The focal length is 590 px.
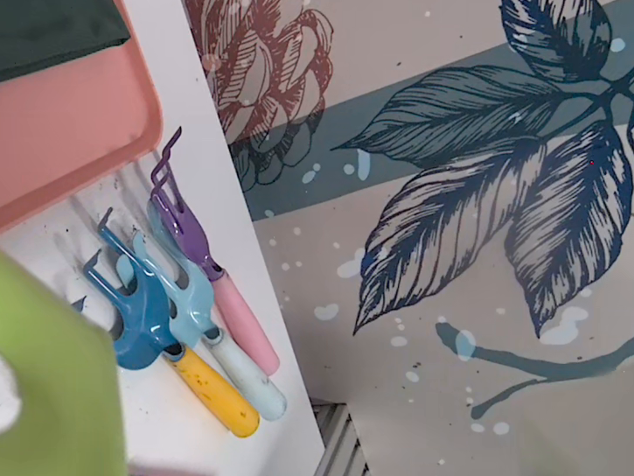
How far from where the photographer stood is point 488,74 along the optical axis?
0.589 m

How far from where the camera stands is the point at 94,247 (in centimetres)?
36.2

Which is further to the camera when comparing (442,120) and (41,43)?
(442,120)

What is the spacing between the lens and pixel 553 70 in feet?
1.895

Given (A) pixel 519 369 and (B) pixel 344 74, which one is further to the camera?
(A) pixel 519 369

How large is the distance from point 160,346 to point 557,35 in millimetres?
406

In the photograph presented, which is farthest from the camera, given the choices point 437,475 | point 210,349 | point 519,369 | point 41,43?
point 437,475

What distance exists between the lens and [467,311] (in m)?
0.660

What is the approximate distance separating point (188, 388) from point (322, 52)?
34.5 cm

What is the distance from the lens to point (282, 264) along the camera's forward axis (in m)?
0.695

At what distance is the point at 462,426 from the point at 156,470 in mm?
404

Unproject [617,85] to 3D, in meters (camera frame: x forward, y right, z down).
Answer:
(0.571, 0.223, -0.114)

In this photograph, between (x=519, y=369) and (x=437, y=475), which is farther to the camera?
(x=437, y=475)

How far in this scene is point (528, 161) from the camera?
60.4 cm

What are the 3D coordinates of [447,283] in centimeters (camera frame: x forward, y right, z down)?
(65.6, 11.6, 4.2)

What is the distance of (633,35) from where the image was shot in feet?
1.833

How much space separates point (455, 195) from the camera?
2.056ft

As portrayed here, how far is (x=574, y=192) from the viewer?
1.982 ft

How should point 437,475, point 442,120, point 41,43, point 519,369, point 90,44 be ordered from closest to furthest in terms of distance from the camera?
point 41,43 → point 90,44 → point 442,120 → point 519,369 → point 437,475

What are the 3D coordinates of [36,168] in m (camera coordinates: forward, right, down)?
(0.323, -0.166, -0.039)

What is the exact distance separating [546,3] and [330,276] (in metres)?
0.300

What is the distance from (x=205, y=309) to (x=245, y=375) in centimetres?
6.3

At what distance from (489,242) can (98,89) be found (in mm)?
398
